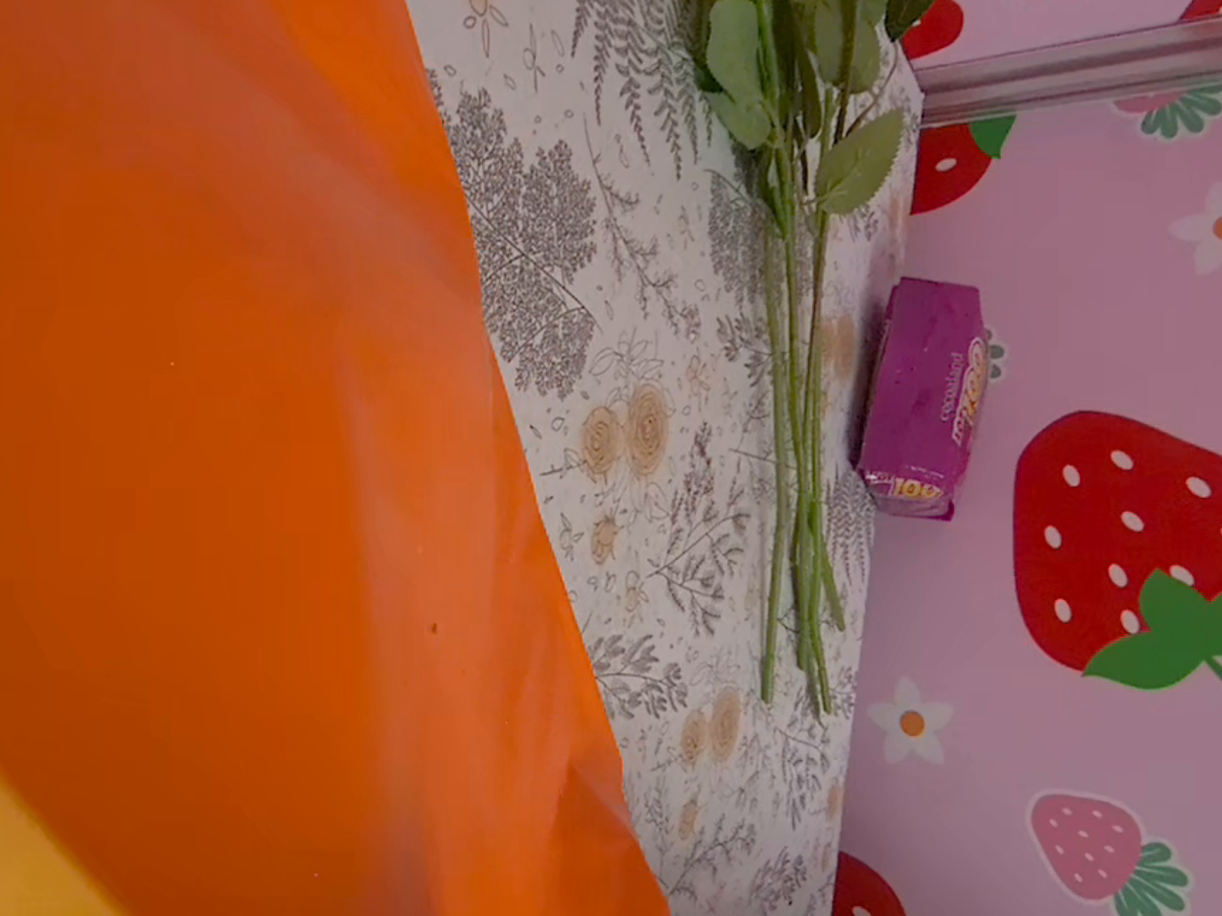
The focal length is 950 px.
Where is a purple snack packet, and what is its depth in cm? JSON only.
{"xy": [920, 392], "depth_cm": 63.4}
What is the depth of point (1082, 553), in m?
0.68
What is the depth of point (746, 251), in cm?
49.9
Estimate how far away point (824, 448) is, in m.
0.61
